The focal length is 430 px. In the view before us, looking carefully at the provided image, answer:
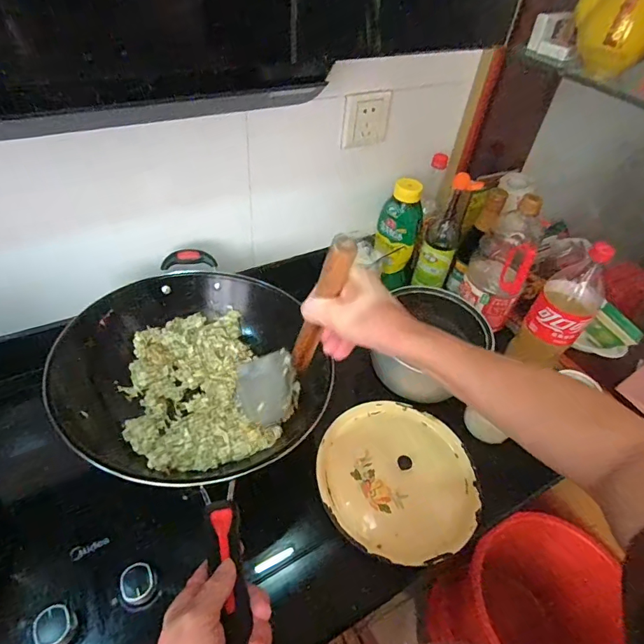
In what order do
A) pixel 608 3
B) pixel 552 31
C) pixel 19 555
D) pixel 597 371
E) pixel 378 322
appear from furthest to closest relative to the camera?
pixel 597 371
pixel 552 31
pixel 608 3
pixel 19 555
pixel 378 322

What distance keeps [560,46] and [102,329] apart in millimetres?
851

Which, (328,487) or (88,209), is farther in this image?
(88,209)

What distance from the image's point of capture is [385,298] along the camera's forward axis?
1.341ft

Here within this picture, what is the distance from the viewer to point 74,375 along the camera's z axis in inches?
22.62

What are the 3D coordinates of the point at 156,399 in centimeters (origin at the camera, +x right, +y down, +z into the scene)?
(-24.1, 11.3, 62.2)

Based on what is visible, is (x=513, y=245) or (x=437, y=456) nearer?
(x=437, y=456)

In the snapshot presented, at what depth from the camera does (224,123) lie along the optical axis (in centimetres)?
77.6

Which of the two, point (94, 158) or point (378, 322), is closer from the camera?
point (378, 322)

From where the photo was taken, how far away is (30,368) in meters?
0.62

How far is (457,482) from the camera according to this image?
66.8cm

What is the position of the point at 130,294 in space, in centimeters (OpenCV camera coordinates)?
(-29.2, -4.2, 65.2)

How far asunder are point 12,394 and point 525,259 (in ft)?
2.78

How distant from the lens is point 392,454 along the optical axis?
2.289ft

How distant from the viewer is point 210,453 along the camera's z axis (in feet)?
1.81

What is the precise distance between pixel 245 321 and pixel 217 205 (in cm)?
27.5

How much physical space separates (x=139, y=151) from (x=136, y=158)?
13 mm

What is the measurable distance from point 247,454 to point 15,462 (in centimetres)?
31.6

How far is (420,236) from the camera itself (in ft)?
2.84

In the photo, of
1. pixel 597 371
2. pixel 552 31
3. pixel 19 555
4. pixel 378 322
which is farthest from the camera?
pixel 597 371

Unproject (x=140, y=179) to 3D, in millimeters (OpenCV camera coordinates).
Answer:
(-328, -259, 774)

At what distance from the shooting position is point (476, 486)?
65.4cm

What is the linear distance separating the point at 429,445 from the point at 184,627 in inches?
19.37
